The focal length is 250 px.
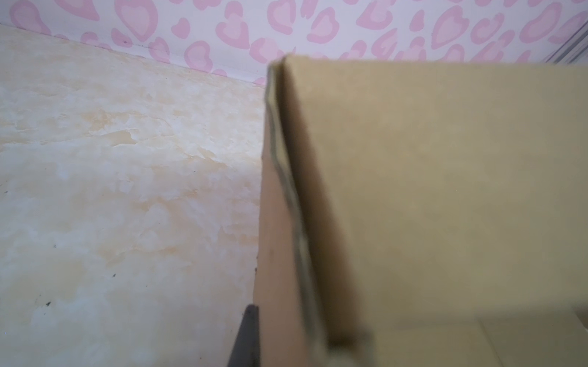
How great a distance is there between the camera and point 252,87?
1.641 ft

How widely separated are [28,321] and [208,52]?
18.72 inches

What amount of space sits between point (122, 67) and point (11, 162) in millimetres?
239

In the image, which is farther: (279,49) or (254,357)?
(279,49)

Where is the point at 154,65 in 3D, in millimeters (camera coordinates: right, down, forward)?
(-263, -207, 429)

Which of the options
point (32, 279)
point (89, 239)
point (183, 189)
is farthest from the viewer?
point (183, 189)

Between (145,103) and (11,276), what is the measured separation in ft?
0.865

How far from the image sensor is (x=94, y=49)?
39.4cm

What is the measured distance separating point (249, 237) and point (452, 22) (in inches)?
23.39

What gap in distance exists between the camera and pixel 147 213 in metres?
0.253

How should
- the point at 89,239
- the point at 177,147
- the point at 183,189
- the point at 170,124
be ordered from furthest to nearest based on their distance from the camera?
the point at 170,124
the point at 177,147
the point at 183,189
the point at 89,239

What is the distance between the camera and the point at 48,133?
264mm

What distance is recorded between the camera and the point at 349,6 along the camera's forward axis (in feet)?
1.595

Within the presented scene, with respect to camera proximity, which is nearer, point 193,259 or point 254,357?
point 254,357

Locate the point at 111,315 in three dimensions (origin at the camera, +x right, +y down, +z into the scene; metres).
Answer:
(-0.151, 0.102, 0.188)

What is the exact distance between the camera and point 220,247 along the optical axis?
0.858 feet

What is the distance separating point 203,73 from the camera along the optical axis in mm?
471

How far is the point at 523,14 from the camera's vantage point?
575mm

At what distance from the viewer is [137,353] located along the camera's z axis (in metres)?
0.181

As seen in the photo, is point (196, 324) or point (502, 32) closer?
point (196, 324)

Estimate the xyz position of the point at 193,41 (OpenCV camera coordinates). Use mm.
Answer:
(-202, -265, 463)

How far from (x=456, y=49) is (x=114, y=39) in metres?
0.723

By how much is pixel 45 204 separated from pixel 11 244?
0.043 m
